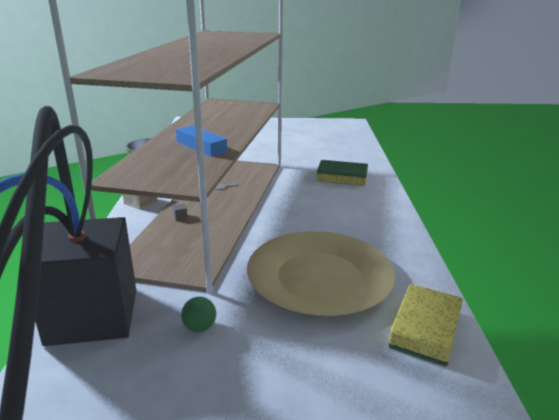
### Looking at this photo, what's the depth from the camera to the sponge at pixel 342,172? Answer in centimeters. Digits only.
97.5

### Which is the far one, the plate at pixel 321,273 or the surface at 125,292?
plate at pixel 321,273

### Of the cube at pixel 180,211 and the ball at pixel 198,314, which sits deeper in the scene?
cube

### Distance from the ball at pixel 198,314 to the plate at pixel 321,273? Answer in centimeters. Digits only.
20.5

